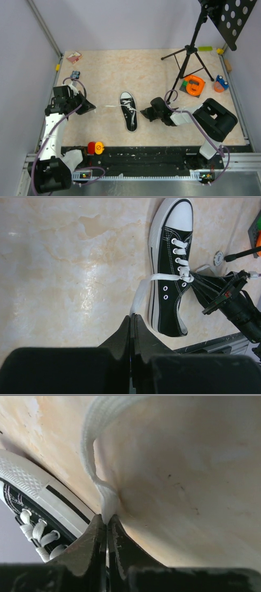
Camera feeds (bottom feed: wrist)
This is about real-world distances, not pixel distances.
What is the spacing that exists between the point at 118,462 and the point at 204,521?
0.126ft

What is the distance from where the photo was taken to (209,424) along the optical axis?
5.0cm

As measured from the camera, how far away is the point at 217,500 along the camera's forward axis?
0.07 metres

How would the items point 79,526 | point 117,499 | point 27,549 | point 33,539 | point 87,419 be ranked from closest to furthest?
point 87,419
point 117,499
point 79,526
point 33,539
point 27,549

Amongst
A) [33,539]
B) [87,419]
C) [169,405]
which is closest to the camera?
[169,405]

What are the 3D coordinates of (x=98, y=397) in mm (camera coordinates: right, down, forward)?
(-10, -29, 67)

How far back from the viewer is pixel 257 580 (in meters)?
0.03

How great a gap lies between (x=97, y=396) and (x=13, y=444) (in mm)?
157

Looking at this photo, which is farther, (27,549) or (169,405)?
(27,549)

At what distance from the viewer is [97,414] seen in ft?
0.24

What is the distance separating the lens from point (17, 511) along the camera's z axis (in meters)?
0.20

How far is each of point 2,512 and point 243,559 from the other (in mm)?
733

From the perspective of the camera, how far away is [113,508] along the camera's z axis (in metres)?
0.12

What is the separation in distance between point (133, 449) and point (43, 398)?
47 mm

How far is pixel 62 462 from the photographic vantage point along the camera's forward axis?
0.458 ft

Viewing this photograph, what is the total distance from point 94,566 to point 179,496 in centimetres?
3.6

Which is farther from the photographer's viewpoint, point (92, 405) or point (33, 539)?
point (33, 539)

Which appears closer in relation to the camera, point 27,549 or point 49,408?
point 49,408

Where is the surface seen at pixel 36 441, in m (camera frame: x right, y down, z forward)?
(-0.060, -0.034, 0.142)

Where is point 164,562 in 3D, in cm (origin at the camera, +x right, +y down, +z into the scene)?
(2.1, 4.3, 15.0)

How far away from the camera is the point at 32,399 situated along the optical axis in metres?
0.10

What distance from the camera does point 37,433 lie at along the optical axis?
13.0cm
